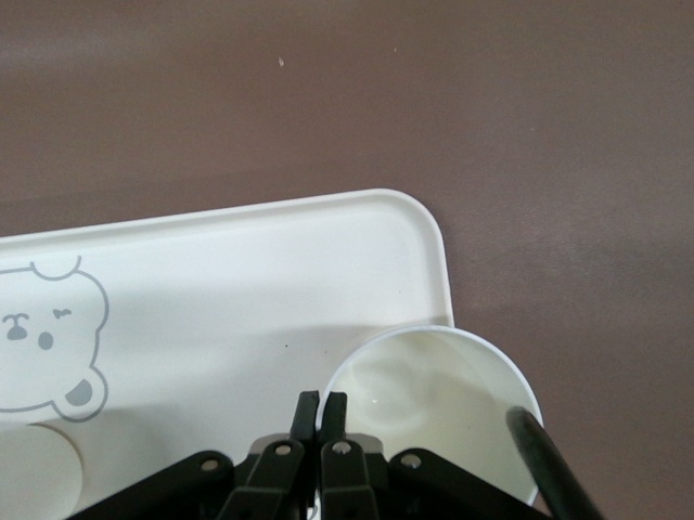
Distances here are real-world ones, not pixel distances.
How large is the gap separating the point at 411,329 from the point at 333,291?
7.3cm

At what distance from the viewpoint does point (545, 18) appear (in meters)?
0.237

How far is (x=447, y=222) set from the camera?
23.2 cm

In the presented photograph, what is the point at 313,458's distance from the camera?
13.0 cm

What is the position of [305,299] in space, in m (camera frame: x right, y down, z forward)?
(-0.024, 0.020, 0.226)

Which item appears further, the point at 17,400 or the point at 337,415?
the point at 17,400

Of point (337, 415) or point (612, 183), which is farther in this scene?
point (612, 183)

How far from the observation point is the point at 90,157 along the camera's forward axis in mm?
236

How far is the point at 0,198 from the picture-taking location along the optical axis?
9.25 inches

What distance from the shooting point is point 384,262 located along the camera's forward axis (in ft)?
0.738

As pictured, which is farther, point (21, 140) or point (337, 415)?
point (21, 140)

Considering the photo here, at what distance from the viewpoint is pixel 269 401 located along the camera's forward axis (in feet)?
0.736

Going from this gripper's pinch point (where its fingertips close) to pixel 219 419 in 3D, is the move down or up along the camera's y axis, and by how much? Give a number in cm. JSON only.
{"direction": "down", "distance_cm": 2.5}

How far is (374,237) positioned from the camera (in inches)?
8.87

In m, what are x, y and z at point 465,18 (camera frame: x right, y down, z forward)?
(0.066, -0.139, 0.237)

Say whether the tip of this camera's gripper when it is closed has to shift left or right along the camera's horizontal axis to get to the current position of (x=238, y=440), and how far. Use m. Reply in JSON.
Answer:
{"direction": "left", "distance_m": 0.049}

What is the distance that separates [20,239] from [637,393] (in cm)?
34.6

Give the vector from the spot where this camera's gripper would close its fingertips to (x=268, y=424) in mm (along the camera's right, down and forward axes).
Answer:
(-33, 27, 60)

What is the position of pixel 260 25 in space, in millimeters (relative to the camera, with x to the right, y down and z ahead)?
(-51, -135, 238)

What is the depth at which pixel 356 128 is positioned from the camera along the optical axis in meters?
0.235

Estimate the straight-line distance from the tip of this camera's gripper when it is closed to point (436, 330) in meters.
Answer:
0.056

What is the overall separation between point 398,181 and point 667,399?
0.188 metres

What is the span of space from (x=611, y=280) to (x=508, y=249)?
0.059 m

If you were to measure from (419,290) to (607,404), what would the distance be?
0.396 feet

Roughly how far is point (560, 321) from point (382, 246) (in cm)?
10.6
